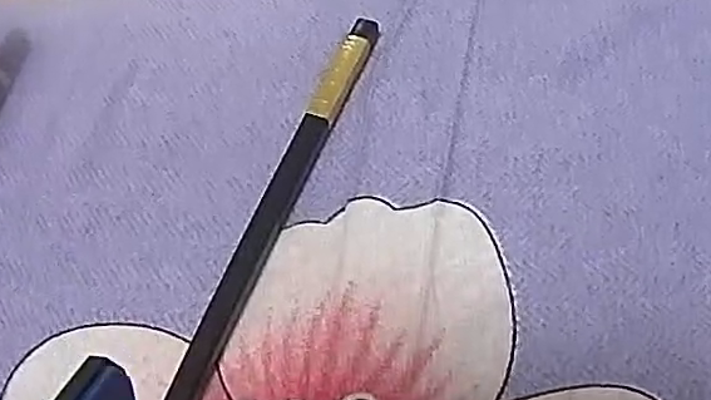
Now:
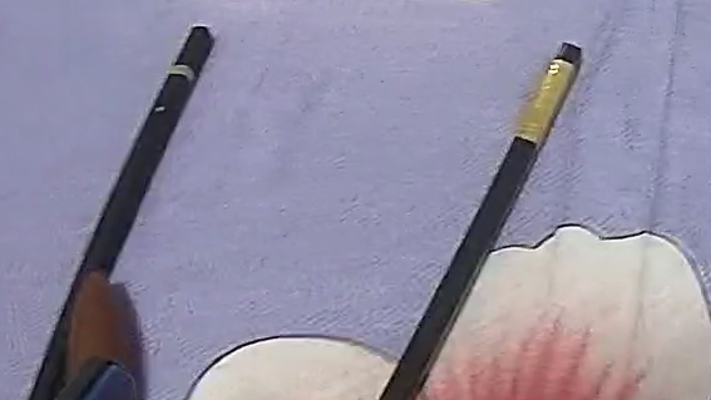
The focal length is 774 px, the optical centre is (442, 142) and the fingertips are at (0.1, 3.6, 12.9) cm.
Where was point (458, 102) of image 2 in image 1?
[255, 86]
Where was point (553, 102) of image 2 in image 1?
[347, 78]
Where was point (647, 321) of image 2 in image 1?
[440, 289]
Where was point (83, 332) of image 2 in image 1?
out of view
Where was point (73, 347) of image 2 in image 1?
out of view
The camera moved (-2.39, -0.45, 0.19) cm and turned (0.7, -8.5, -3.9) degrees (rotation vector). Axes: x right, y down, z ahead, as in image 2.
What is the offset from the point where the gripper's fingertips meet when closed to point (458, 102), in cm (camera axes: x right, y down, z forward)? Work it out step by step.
Match in image 1: (255, 86)
Lens distortion: small
Corrected for the turn = (255, 86) rotated by (-0.7, 8.5, 3.9) degrees = (377, 88)
Shift in x = 377 − 458 = -81 px
Pixels from centre = 377 − 442 = -65 px
Depth = (focal length × move right − pixels from centre × move ahead) / shift = (774 × (-2.39) − (-65) × 0.19) / (-81) = (-1849.86 − (-12.35)) / (-81) = -1837.51 / (-81) = 22.7 cm
Right of the camera = (x − centre x) × depth / focal length = (458 − 442) × 22.7 / 774 = 0.5 cm
Down from the camera = (y − centre y) × depth / focal length = (102 − 142) × 22.7 / 774 = -1.2 cm
From the fingertips = (right, down, depth) − fingertips = (0.5, -1.2, 22.7) − (0.1, 3.6, 12.9) = (0.4, -4.8, 9.8) cm
Is that point where the fingertips would close? no
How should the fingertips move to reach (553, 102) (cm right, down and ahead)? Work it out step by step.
Match in image 1: (347, 78)
Lens distortion: small
Corrected for the turn = (347, 78) rotated by (-0.7, 8.5, 3.9) degrees = (466, 86)
Shift in x = 466 − 553 = -87 px
Pixels from centre = 466 − 442 = 24 px
Depth = (focal length × move right − pixels from centre × move ahead) / shift = (774 × (-2.39) − 24 × 0.19) / (-87) = (-1849.86 − 4.56) / (-87) = -1854.42 / (-87) = 21.3 cm
Right of the camera = (x − centre x) × depth / focal length = (553 − 442) × 21.3 / 774 = 3.1 cm
Down from the camera = (y − centre y) × depth / focal length = (102 − 142) × 21.3 / 774 = -1.1 cm
From the fingertips = (right, down, depth) − fingertips = (3.1, -1.1, 21.3) − (0.1, 3.6, 12.9) = (3.0, -4.7, 8.4) cm
Is that point where the fingertips would close? no
